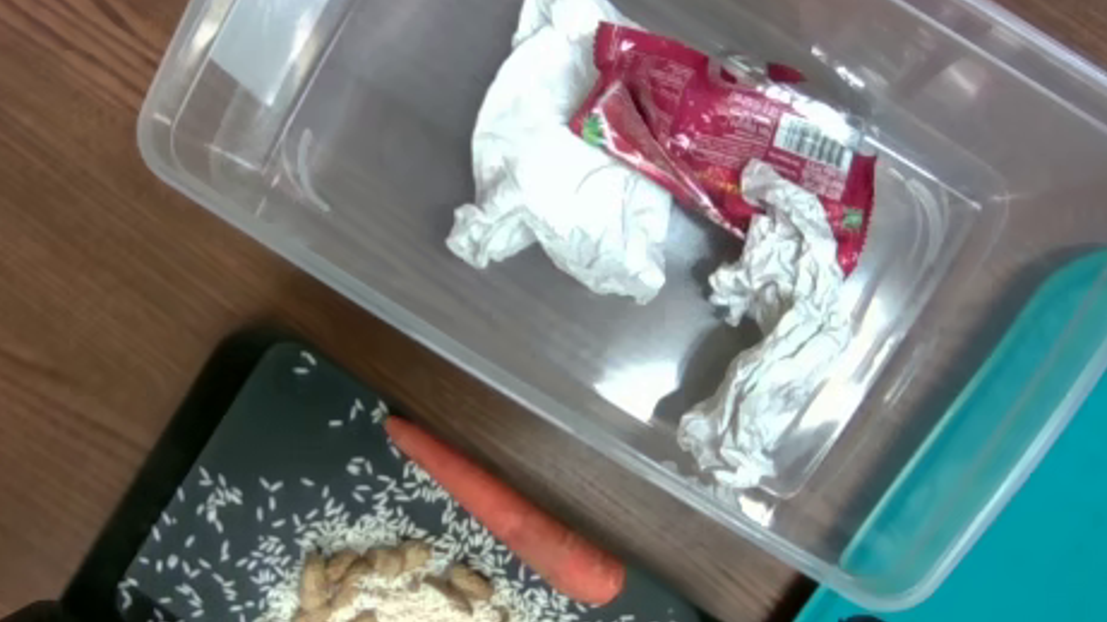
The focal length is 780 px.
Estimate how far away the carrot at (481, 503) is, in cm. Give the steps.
Actual span ≈ 11.9 cm
Opposite edges: (396, 446), (618, 595)
Apparent span = √((618 - 396)² + (595 - 446)²) = 267 px
Distance from the camera = focal length × actual span / apparent span = 780 × 11.9 / 267 = 34.8 cm
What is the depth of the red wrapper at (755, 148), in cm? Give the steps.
Actual span ≈ 12.2 cm
Opposite edges: (594, 91), (872, 190)
Apparent span = √((872 - 594)² + (190 - 91)²) = 295 px
Distance from the camera = focal length × actual span / apparent span = 780 × 12.2 / 295 = 32.3 cm
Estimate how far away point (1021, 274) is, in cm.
34.2
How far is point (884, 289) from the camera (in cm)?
35.2
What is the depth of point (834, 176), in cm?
31.9
